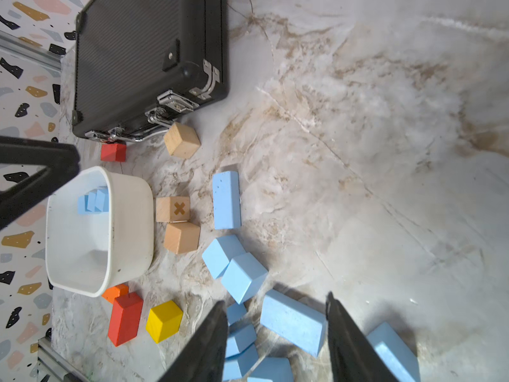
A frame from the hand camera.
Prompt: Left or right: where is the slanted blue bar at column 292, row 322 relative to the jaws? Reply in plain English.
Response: With the gripper as reference, the slanted blue bar at column 292, row 322 sits to the right.

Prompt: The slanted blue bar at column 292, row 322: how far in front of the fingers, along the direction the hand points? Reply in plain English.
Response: Measured along the approach axis, the fingertips are short of the slanted blue bar at column 292, row 322 by 0.061 m.

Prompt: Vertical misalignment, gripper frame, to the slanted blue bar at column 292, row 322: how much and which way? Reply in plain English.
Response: Looking through the wrist camera, the vertical separation between the gripper's forward line and the slanted blue bar at column 292, row 322 is 0.099 m down.

